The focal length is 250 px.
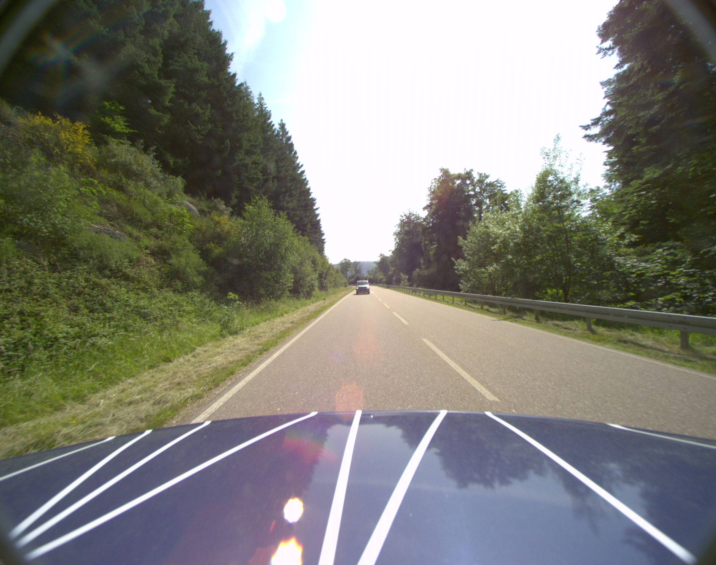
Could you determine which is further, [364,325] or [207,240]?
[207,240]

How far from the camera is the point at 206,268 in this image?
13604 mm

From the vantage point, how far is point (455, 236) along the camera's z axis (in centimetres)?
4226

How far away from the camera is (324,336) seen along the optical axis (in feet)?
26.3

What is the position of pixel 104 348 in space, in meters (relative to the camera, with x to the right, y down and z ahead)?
(-5.81, 1.44, 5.72)

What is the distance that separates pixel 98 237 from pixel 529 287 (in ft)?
59.8

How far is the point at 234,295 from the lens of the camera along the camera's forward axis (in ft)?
44.2

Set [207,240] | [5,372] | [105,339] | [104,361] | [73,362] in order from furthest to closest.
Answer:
[207,240] → [105,339] → [104,361] → [73,362] → [5,372]

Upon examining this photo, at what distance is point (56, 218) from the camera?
6798mm

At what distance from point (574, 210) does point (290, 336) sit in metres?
16.2

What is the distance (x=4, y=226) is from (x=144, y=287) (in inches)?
127

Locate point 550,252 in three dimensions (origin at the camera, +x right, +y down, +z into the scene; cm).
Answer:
(964, -168, 1271)

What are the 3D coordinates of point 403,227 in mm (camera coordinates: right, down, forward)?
(13848, -18072, 78718)

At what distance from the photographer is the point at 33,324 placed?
526 cm

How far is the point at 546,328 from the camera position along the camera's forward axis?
25.8 ft

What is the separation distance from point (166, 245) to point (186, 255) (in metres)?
1.35

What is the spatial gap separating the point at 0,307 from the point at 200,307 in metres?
4.74

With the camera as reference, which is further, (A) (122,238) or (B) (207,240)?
(B) (207,240)

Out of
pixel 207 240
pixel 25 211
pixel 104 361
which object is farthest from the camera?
pixel 207 240

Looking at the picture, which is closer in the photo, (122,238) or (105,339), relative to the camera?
(105,339)

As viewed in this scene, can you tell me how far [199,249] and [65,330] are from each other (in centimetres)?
1033

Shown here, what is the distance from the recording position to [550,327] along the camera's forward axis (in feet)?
27.0

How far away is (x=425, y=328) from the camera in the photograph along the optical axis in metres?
8.84
